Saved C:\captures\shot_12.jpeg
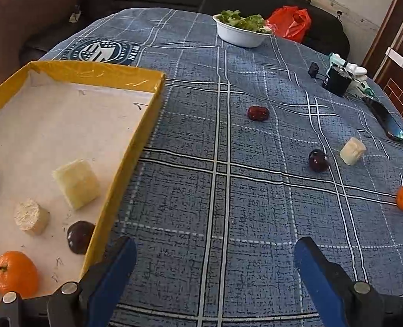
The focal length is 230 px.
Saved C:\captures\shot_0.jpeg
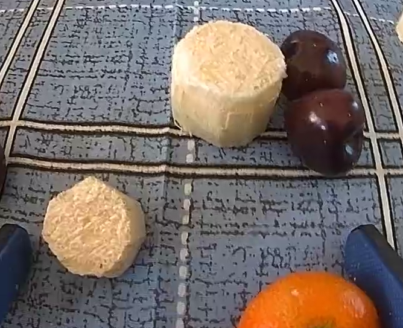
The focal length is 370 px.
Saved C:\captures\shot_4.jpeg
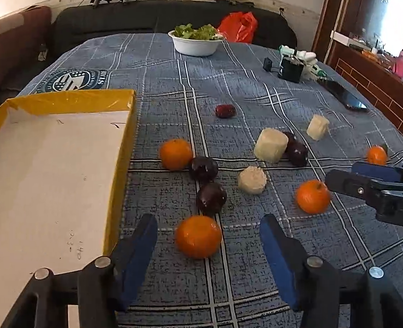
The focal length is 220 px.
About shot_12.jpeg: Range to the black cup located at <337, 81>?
16.7 inches.

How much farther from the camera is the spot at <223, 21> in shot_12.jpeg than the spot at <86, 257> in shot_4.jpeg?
14.0 inches.

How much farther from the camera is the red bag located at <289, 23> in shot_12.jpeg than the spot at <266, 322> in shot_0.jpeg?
33.0 inches.

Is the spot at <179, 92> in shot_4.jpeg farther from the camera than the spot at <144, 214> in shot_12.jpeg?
Yes.

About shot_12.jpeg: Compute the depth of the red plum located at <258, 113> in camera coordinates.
11.9 inches.

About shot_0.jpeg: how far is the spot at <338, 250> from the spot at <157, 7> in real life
5.2 inches.

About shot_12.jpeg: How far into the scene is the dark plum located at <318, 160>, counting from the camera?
10.1 inches.

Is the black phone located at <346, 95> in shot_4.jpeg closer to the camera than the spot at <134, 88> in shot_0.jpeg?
No.

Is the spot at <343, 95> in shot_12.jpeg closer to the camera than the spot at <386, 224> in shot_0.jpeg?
No.

